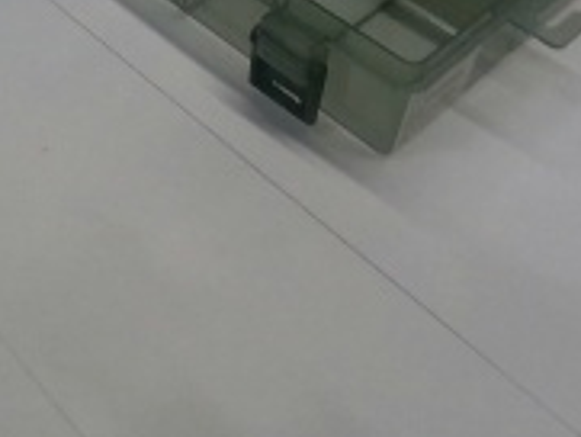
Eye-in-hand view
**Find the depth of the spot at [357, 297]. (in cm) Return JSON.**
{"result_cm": 19.9}

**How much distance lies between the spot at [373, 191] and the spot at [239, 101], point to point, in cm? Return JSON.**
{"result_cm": 5.5}

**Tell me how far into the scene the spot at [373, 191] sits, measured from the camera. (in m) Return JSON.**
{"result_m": 0.220}

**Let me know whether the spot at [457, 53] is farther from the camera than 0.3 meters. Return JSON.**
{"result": false}

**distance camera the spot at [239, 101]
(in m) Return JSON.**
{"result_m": 0.236}

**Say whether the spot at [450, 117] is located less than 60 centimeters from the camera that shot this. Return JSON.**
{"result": true}

